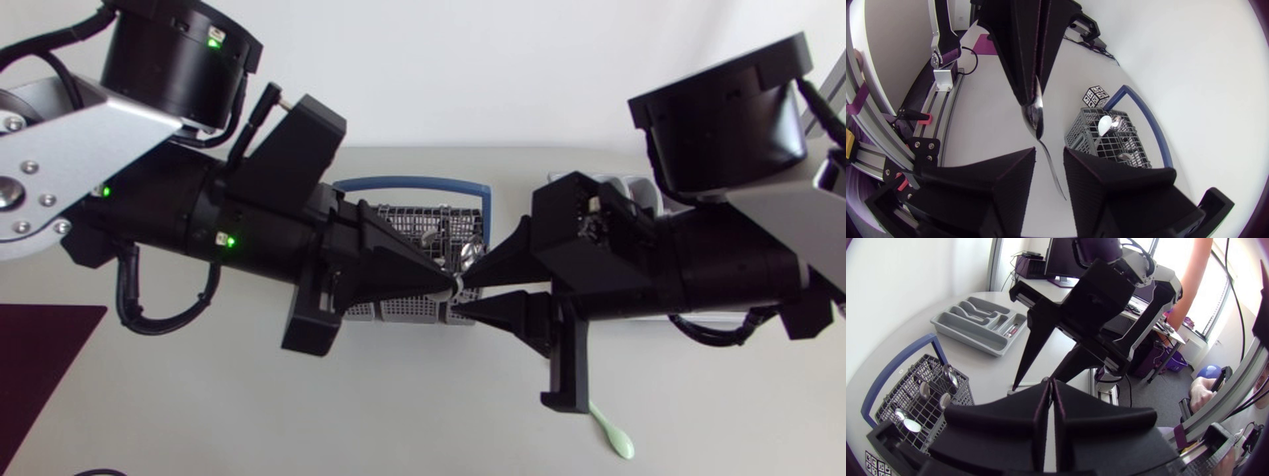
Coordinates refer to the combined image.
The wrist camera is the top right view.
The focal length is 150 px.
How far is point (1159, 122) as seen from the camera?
642 mm

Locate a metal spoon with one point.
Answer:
(1033, 118)

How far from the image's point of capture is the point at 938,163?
8.99 inches

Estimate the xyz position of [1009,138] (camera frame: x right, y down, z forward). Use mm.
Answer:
(-105, 68, 363)

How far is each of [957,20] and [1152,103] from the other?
3.004m

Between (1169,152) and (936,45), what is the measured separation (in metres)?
0.536

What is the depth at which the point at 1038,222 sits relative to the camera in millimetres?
249

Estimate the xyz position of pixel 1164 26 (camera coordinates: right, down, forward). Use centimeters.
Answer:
(62.7, -47.2, 55.1)

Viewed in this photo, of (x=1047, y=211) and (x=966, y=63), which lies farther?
(x=966, y=63)

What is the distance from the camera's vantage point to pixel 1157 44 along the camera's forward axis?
628 mm

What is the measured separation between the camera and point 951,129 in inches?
12.79

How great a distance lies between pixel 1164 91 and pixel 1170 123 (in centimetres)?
17.2

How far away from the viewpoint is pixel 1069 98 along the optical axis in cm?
53.0

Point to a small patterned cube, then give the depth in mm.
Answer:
(1096, 97), 491 mm

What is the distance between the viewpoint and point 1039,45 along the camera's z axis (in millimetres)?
88

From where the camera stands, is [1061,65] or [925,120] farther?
[1061,65]

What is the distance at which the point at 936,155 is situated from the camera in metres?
0.233

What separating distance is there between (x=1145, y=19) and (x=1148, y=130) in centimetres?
68.3

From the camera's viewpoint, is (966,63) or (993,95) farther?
(966,63)
